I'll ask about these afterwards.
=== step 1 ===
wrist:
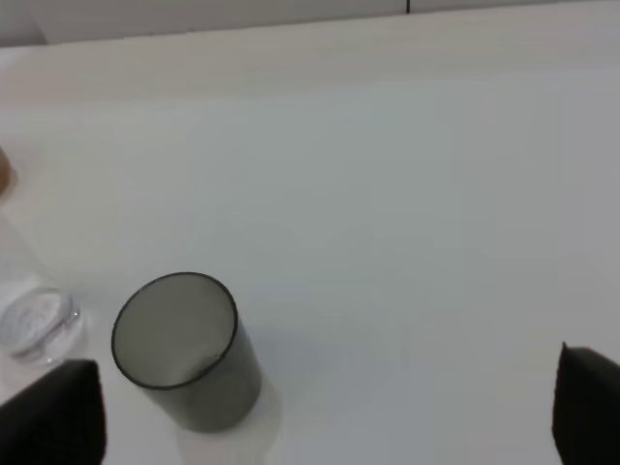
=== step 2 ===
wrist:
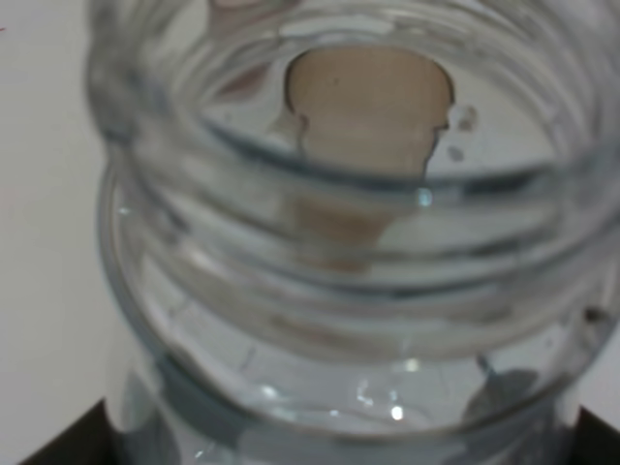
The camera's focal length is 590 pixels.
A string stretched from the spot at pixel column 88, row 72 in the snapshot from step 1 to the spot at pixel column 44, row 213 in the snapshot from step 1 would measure 8.1 inches.
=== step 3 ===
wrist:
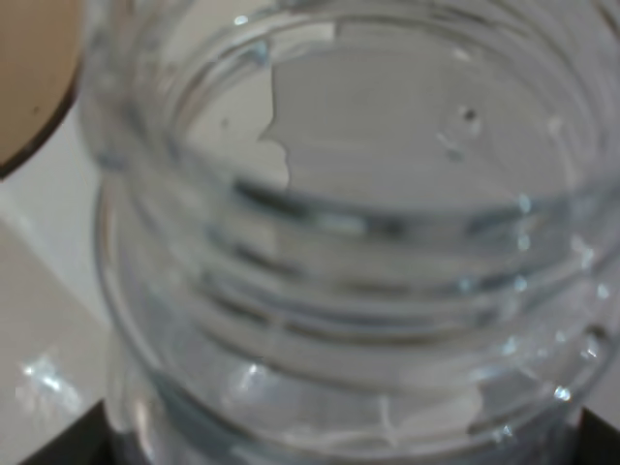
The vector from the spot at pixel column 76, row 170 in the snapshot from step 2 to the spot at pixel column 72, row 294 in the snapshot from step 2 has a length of 2.6 inches.
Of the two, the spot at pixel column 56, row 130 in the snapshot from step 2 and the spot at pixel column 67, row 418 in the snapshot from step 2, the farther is the spot at pixel column 56, row 130 in the snapshot from step 2.
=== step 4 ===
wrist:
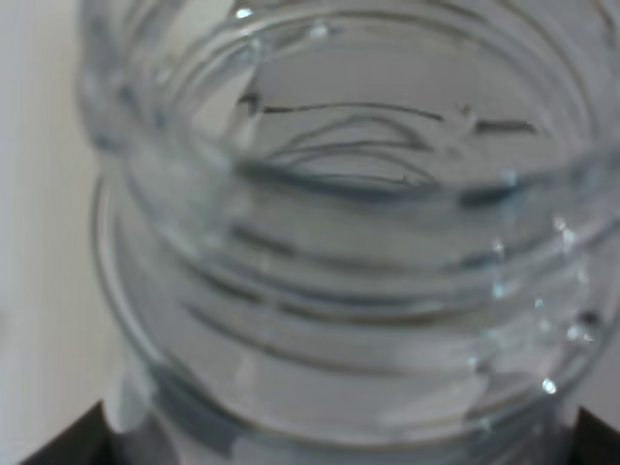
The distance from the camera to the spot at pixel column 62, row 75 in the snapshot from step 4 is 11.2 inches.
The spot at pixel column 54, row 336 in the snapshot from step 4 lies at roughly 12.0 inches from the camera.
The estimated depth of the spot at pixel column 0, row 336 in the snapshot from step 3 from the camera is 7.5 inches.
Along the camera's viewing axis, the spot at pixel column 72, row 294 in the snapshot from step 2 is 11.3 inches out.
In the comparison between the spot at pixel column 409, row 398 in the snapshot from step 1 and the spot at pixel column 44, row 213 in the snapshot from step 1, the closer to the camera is the spot at pixel column 409, row 398 in the snapshot from step 1.
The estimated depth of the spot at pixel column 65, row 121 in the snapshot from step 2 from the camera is 12.5 inches.
